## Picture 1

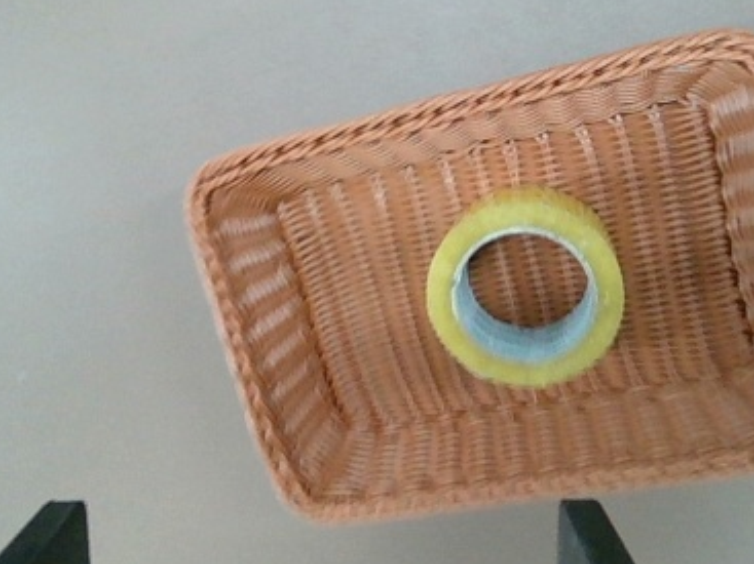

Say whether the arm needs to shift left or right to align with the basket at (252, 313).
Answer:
Left.
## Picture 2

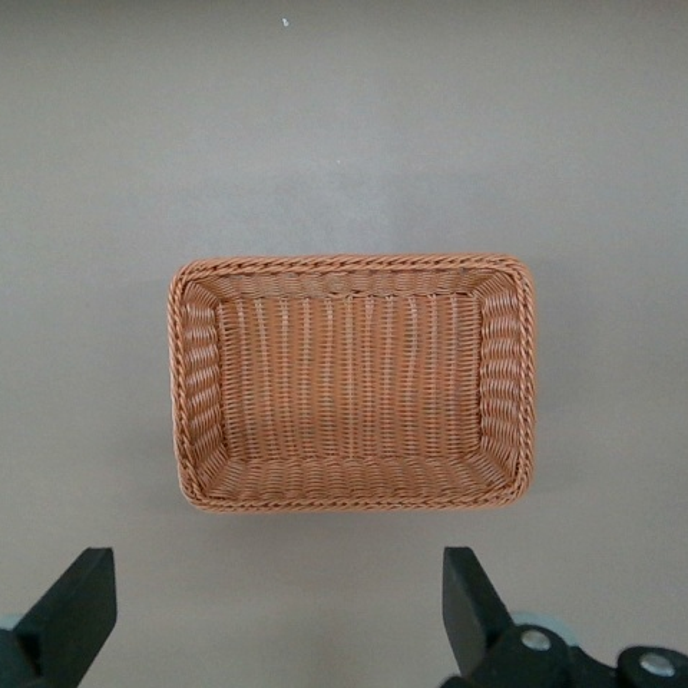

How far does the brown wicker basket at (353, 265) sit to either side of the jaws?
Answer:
4.4 centimeters right.
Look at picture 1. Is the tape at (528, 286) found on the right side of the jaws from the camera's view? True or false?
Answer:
True.
